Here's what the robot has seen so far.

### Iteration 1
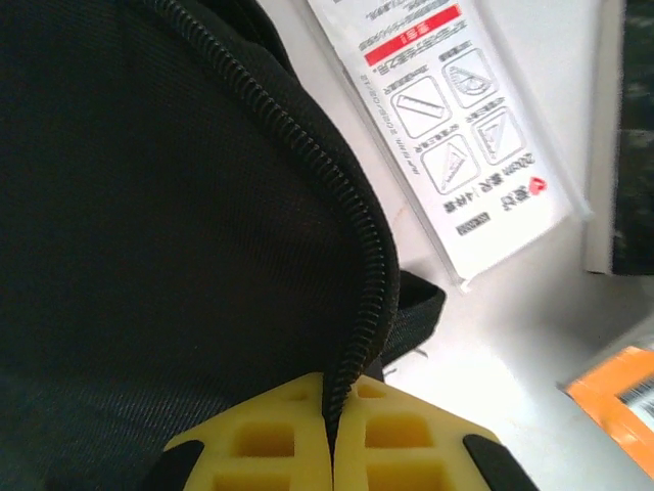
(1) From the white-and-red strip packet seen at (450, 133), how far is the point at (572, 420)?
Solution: 17.8 centimeters
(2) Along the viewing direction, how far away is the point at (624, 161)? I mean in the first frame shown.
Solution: 20.9 centimeters

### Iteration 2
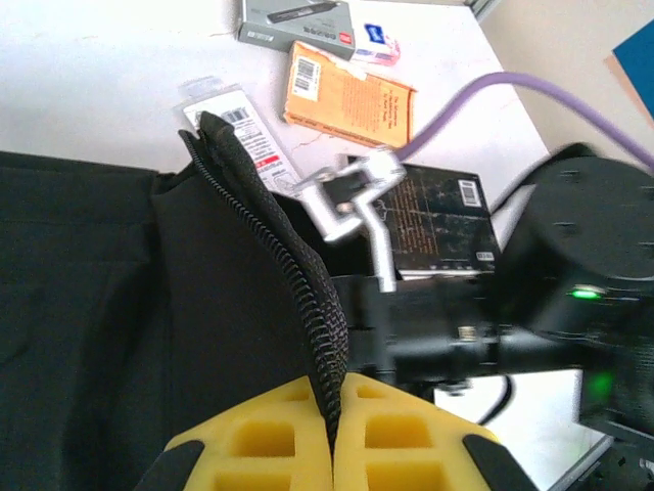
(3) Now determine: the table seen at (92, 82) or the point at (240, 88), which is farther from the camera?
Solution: the point at (240, 88)
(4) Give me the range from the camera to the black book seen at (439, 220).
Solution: 50.6 centimeters

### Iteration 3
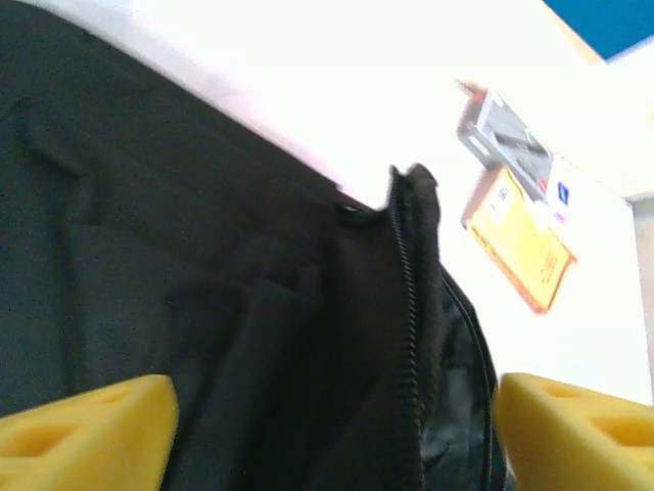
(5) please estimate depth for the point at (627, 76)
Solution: 52.9 centimeters
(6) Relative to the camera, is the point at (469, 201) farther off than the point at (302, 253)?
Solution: yes
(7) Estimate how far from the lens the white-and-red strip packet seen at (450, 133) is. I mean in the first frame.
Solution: 21.0 centimeters
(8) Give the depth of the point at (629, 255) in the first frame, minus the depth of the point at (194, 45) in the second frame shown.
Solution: -25.4 centimeters
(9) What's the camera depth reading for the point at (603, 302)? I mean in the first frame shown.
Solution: 22.7 centimeters
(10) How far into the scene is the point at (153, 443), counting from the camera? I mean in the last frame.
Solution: 8.5 centimeters
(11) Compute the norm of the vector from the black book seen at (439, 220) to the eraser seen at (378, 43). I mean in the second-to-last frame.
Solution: 26.4 centimeters
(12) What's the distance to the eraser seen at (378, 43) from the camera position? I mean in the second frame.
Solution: 55.7 centimeters
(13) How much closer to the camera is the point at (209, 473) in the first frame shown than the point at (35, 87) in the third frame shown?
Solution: 13.4 centimeters
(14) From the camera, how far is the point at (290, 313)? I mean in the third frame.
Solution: 21.7 centimeters
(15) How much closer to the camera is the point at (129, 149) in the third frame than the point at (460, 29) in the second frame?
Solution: 49.6 centimeters
